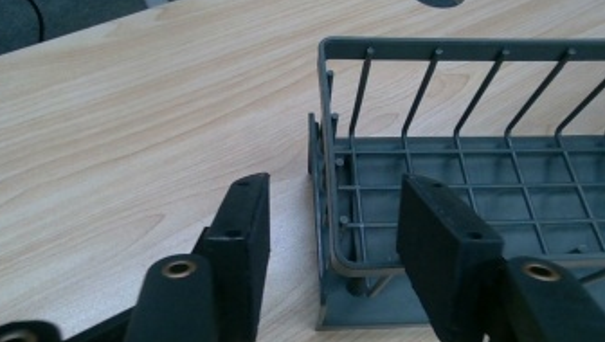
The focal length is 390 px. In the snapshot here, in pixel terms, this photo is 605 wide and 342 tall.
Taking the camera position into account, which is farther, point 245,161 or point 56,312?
point 245,161

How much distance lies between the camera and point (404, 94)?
0.27 m

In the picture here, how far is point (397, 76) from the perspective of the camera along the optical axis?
28.2 cm

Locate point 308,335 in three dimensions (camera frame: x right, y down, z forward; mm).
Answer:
(3, 82, 192)

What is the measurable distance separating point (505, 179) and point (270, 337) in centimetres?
16.1

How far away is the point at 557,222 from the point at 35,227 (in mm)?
288

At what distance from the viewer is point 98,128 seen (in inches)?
9.82

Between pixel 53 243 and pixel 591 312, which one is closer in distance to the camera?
pixel 591 312

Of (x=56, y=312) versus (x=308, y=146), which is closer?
(x=56, y=312)

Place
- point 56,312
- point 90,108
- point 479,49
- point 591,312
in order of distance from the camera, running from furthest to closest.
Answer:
1. point 90,108
2. point 56,312
3. point 479,49
4. point 591,312

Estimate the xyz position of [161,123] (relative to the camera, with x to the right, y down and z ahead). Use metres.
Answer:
(-0.092, -0.031, 0.253)

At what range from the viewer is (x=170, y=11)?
1.013ft

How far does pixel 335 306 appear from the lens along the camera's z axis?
7.33 inches

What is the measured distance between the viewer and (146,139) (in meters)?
0.25

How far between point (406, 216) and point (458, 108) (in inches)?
7.52

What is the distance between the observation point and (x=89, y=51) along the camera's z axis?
284 mm

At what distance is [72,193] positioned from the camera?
0.23m

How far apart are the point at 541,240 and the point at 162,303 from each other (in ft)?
0.69

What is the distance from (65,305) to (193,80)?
0.16m

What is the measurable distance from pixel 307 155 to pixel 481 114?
0.409ft

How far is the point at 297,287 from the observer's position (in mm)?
204

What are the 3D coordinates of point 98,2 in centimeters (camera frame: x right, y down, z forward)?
(-67.8, -55.8, 128.8)

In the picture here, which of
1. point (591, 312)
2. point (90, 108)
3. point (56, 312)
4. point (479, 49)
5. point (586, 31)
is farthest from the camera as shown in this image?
point (586, 31)
